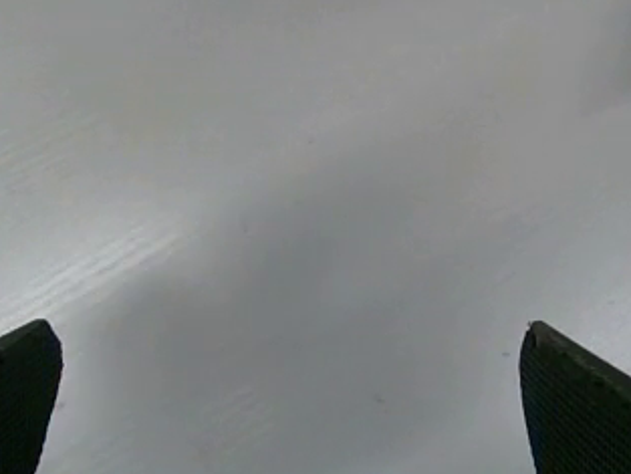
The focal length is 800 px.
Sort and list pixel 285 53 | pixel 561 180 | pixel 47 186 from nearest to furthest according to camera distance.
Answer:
pixel 47 186, pixel 285 53, pixel 561 180

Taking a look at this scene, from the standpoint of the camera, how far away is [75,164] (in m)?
0.345

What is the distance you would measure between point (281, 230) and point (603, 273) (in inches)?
6.63

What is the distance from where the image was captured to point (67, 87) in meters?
0.346

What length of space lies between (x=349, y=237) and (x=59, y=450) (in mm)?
159

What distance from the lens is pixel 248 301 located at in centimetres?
35.8

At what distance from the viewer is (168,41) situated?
35.8cm

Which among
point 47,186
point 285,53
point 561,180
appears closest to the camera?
point 47,186

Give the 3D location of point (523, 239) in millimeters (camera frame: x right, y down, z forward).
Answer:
(103, 1, 393)

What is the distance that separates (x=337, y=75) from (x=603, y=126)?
14.4cm

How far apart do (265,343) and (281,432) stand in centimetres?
4.1

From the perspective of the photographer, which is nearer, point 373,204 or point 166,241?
point 166,241

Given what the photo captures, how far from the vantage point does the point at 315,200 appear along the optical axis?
0.369 meters

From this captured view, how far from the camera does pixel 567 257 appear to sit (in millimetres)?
398

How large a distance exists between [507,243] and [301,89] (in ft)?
0.411

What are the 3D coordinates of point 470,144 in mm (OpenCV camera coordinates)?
(76, -45, 390)

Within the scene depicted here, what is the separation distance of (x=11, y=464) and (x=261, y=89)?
0.264 m

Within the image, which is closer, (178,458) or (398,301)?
(178,458)

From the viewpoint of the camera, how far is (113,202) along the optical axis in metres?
0.347

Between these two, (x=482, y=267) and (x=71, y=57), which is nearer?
(x=71, y=57)

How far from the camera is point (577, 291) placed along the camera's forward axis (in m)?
0.398

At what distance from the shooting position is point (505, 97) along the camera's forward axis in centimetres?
39.6

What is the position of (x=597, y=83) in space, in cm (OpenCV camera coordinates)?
(14.6, -7.9, 41.0)
